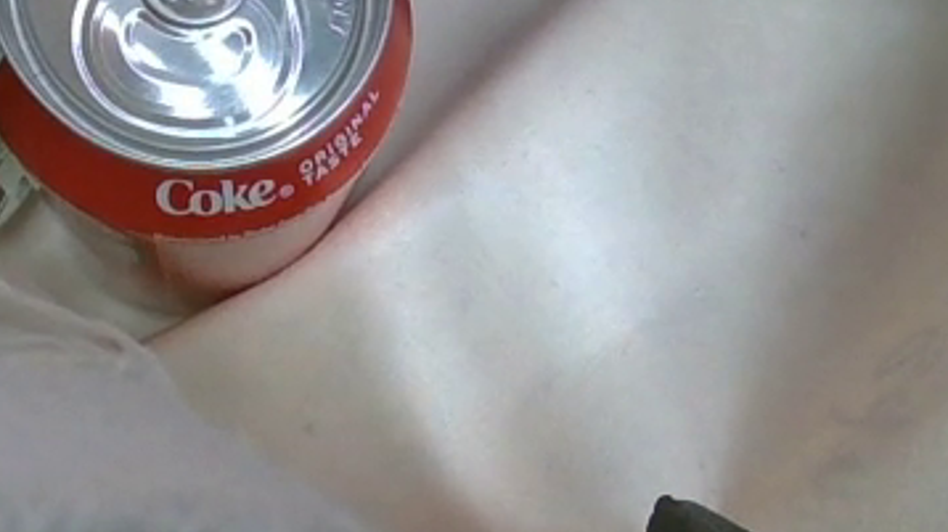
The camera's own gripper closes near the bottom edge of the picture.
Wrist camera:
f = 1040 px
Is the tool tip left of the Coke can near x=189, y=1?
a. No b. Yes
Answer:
a
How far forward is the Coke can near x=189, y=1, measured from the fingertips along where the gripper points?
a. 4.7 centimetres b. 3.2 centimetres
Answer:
a
